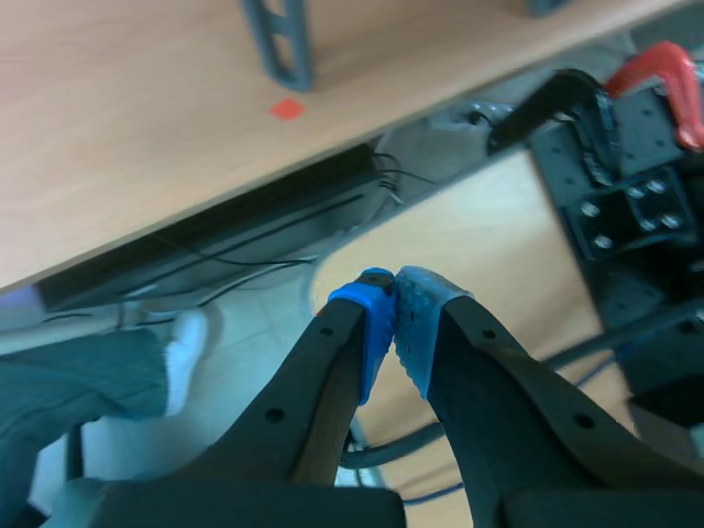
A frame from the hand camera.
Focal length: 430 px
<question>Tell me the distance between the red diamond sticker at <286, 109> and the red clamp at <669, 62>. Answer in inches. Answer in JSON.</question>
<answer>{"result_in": 13.3}</answer>
